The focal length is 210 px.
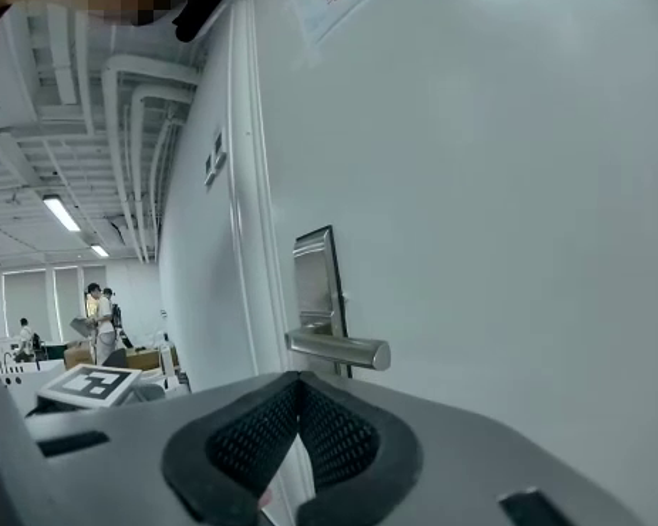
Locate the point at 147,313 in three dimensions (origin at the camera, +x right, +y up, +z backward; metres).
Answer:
(-4.405, -1.217, -4.061)

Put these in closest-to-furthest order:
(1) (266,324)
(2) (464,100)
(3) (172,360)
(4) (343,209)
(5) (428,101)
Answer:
(2) (464,100), (5) (428,101), (4) (343,209), (1) (266,324), (3) (172,360)

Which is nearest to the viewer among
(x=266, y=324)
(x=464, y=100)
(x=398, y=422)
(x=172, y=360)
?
(x=398, y=422)

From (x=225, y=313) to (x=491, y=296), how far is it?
23.54 inches

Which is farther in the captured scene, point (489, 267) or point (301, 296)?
point (301, 296)

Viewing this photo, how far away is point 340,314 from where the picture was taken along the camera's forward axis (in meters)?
0.24

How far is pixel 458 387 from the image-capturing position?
0.508 feet

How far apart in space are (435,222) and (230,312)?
51.4 cm

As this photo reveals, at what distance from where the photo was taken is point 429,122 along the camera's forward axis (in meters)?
0.16

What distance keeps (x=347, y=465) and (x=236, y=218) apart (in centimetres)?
41.4

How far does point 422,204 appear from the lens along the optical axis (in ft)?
0.57

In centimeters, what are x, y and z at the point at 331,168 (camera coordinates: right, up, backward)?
(0.5, 11.2, -24.5)

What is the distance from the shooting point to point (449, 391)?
15.9cm

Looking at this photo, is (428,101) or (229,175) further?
(229,175)

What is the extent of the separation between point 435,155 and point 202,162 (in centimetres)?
82.9

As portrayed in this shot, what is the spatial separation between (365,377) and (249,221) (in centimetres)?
31.8

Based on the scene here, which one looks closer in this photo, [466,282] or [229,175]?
[466,282]

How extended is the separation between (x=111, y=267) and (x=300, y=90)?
625.5 centimetres

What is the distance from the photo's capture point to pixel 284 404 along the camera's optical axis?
3.11 inches

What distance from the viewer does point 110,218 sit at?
2.43 meters

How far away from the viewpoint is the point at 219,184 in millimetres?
537

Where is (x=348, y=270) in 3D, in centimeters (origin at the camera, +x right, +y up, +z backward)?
(2.2, -0.9, -23.8)

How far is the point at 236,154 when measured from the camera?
0.39m
